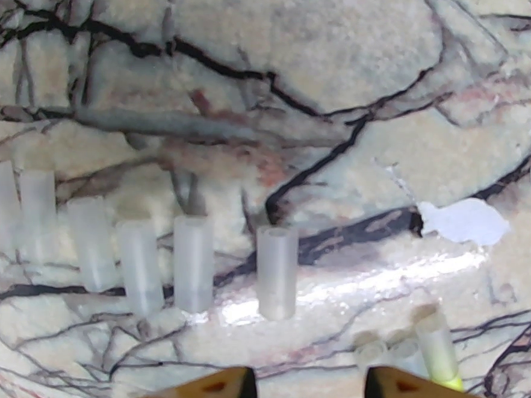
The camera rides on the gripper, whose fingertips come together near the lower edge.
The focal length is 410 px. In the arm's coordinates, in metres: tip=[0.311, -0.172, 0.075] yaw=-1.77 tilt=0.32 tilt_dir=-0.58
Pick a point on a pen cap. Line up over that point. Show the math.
Pen cap: at (193, 233)
Where the gripper would land: (271, 275)
Gap right in the picture: about -0.029 m
Gap up in the picture: about 0.017 m
Picture right, in the arm's axes = (cos(yaw), sin(yaw)) = (cos(-1.77), sin(-1.77)) = (-0.198, -0.980)
Picture up, in the arm's axes = (-sin(yaw), cos(yaw)) = (0.980, -0.198)
Move = gap right * picture right + gap up * picture up = -0.029 * (-0.198, -0.980) + 0.017 * (0.980, -0.198) = (0.022, 0.025) m
New position = tip + move = (0.311, -0.172) + (0.022, 0.025) = (0.333, -0.147) m
Distance to move = sqrt(0.022^2 + 0.025^2) = 0.033 m
Lined up to begin with (within 0.02 m)? 0.033 >= 0.02, so no
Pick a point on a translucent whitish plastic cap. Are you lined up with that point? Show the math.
Translucent whitish plastic cap: at (276, 244)
Where the gripper would land: (271, 275)
Gap right in the picture: about 0.002 m
Gap up in the picture: about 0.014 m
Picture right, in the arm's axes = (cos(yaw), sin(yaw)) = (cos(-1.77), sin(-1.77)) = (-0.198, -0.980)
Picture up, in the arm's axes = (-sin(yaw), cos(yaw)) = (0.980, -0.198)
Move = gap right * picture right + gap up * picture up = 0.002 * (-0.198, -0.980) + 0.014 * (0.980, -0.198) = (0.013, -0.005) m
New position = tip + move = (0.311, -0.172) + (0.013, -0.005) = (0.324, -0.177) m
Distance to move = sqrt(0.013^2 + (-0.005)^2) = 0.014 m
Lined up (within 0.02 m)? 0.014 < 0.02, so yes
